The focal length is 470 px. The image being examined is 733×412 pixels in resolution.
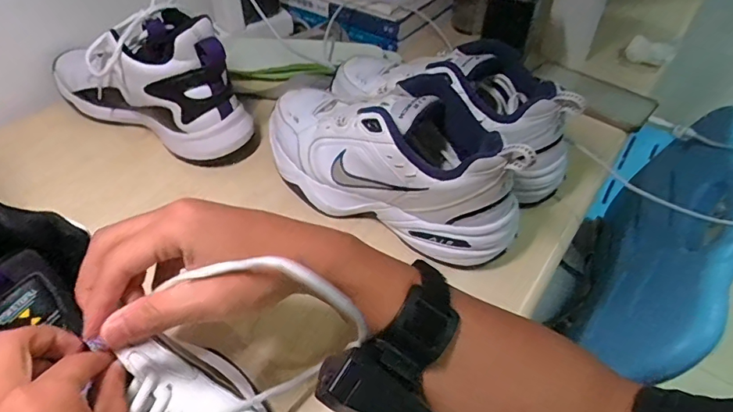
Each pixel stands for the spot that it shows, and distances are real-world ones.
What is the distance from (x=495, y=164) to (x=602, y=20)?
65.1cm

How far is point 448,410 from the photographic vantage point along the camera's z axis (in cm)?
29.1

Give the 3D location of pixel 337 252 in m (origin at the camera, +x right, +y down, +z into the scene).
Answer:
(-0.018, 0.028, 0.285)

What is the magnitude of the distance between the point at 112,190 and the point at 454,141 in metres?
0.352

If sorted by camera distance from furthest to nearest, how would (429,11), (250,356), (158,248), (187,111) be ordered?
(429,11), (187,111), (250,356), (158,248)

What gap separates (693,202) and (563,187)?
281 millimetres

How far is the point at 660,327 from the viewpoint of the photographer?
1.528ft

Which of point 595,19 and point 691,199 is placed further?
point 595,19

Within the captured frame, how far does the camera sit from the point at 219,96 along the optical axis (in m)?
0.466

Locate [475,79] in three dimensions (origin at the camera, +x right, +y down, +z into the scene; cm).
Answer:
(11.0, -12.7, 47.6)

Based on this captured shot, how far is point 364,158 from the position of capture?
0.397m

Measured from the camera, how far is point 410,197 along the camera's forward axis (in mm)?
388

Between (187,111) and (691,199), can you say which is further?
(691,199)

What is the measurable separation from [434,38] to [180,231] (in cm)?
53.5

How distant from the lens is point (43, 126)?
0.565 meters

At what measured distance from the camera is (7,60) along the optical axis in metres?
0.560

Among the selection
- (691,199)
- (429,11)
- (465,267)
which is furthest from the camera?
(429,11)

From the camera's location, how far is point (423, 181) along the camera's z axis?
37.0 cm

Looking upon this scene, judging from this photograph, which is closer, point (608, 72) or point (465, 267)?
point (465, 267)

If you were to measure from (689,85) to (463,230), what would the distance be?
2.980ft

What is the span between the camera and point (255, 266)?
249mm

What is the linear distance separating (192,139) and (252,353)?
0.799ft

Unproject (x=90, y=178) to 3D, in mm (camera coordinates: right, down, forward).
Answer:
(-293, -29, 502)
